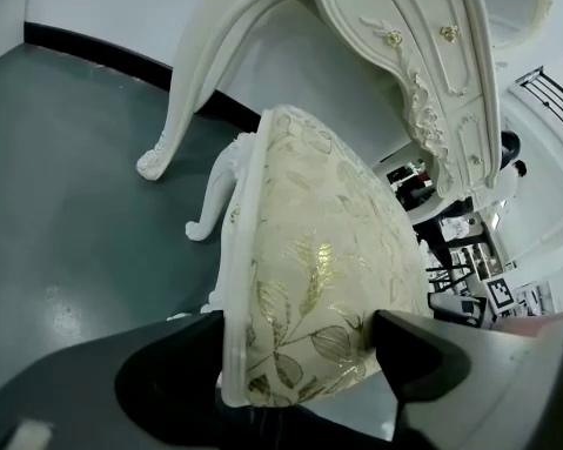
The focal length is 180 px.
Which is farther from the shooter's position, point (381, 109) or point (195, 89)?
point (381, 109)

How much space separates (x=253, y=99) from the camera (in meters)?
0.667

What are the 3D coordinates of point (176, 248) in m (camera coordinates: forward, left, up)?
(0.441, 0.279, -0.060)

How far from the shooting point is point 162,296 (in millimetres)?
377

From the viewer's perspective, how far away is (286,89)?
631 millimetres

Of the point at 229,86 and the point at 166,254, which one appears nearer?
the point at 166,254

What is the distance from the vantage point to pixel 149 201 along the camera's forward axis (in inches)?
17.14

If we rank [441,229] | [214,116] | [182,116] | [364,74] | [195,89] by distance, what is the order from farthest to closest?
[441,229] > [214,116] > [364,74] > [182,116] > [195,89]

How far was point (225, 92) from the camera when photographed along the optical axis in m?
0.635

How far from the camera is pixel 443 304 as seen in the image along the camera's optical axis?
0.660 ft

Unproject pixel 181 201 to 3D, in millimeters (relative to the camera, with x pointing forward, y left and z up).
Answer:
(495, 295, 70)

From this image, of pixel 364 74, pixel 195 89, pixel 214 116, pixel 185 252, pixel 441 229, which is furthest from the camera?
pixel 441 229

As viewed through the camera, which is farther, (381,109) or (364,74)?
(381,109)

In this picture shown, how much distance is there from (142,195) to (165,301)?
284 mm

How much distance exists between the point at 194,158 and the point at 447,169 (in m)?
0.830

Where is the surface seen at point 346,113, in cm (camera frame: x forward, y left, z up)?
(70.8, -28.5, 51.7)

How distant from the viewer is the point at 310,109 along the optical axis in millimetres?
706

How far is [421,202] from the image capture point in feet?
3.009

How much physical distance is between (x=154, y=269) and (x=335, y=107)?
0.887 metres

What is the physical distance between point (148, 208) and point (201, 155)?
10.60 inches

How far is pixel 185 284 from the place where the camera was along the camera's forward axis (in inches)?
16.50

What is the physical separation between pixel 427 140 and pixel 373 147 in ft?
1.867

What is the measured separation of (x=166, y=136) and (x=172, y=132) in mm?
23
